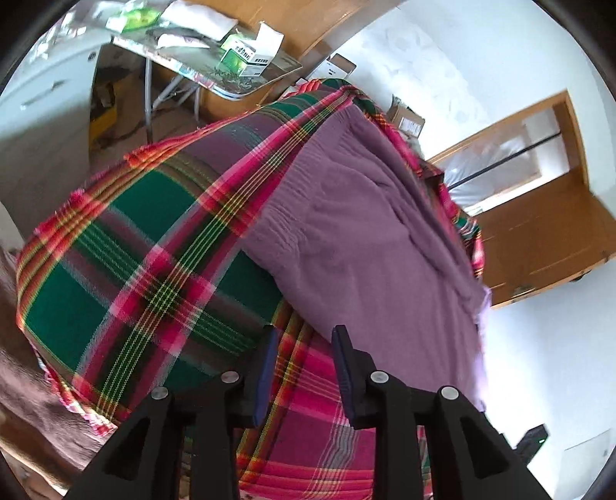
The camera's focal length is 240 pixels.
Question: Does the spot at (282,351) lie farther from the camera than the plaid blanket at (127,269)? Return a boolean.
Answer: True

